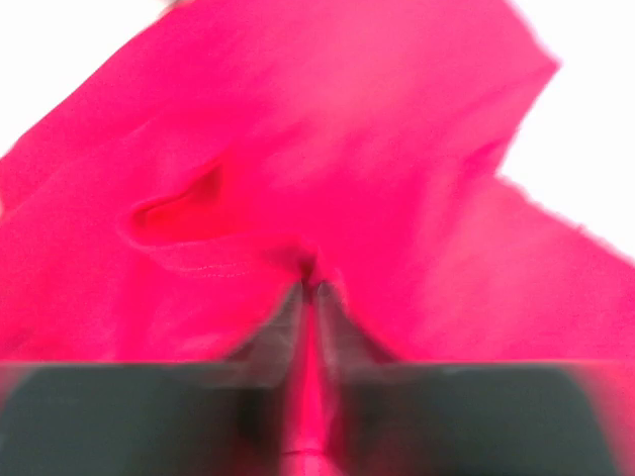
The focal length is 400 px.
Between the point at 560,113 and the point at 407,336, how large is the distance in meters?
0.18

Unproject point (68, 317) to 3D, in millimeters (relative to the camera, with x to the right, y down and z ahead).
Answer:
(-129, 41, 202)

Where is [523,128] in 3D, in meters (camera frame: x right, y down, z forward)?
(0.138, -0.073, 0.264)

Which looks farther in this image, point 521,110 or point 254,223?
point 521,110

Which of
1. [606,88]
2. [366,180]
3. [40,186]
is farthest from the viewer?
[606,88]

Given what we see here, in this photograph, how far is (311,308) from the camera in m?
0.12

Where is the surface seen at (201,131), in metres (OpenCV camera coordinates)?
(-0.065, -0.060, 0.223)

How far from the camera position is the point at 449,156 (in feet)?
0.87

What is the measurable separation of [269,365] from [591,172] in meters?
0.29

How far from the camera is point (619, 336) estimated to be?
267 mm

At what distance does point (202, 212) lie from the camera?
0.721 ft

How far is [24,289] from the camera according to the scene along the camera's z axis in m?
0.20

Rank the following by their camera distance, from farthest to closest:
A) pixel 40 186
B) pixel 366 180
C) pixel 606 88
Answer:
pixel 606 88 > pixel 366 180 > pixel 40 186

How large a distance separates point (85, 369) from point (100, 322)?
0.20 meters

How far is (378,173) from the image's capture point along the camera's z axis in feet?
0.83

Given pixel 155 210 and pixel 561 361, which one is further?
pixel 561 361

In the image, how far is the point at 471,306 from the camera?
0.840ft

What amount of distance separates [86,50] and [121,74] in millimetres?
25

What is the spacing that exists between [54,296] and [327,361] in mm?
183

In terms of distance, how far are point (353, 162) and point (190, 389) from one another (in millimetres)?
227

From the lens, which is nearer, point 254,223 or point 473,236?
point 254,223

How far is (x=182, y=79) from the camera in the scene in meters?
0.23

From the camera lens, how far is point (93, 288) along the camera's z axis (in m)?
0.21
